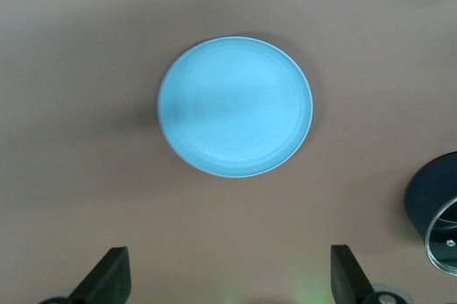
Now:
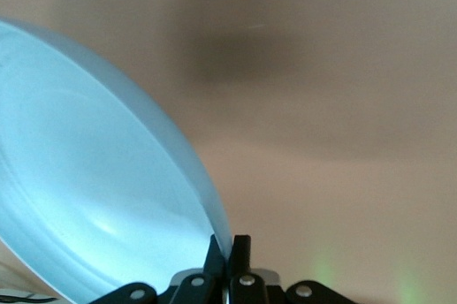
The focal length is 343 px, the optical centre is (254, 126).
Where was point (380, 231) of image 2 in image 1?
[241, 219]
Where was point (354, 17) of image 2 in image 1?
[167, 56]
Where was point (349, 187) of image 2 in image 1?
[205, 182]
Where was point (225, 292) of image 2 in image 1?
on the gripper
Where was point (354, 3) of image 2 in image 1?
[164, 48]
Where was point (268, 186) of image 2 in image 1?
[147, 195]
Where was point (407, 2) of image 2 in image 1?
[192, 44]
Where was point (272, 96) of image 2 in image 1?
[133, 117]
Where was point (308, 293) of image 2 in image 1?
on the gripper
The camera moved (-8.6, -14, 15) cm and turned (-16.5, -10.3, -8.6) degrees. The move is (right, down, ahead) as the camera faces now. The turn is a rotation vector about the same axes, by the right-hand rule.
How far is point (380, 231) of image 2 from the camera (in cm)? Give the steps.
Match in image 1: (241, 219)
Lens distortion: small
Without the rotation = (241, 219) rotated by (16.5, 10.3, 8.6) degrees = (296, 120)
Parallax in y = 120 - 231 = -111 px
Pixels from centre = 120 - 126 = -6 px
Depth = (focal length * move down - pixels from centre * move ahead) / parallax = (343 * (-14) - (-6) * 15) / (-111) = (-4802 - (-90)) / (-111) = -4712 / (-111) = 42.5 cm
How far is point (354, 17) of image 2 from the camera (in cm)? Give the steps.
Match in image 1: (167, 56)
Lens distortion: small
Without the rotation = (167, 56) rotated by (16.5, 10.3, 8.6) degrees = (245, -62)
Parallax in x = 245 - 354 = -109 px
Pixels from centre = 245 - 254 = -9 px
Depth = (focal length * move right - pixels from centre * move ahead) / parallax = (343 * (-8.6) - (-9) * 15) / (-109) = (-2949.8 - (-135)) / (-109) = -2814.8 / (-109) = 25.8 cm
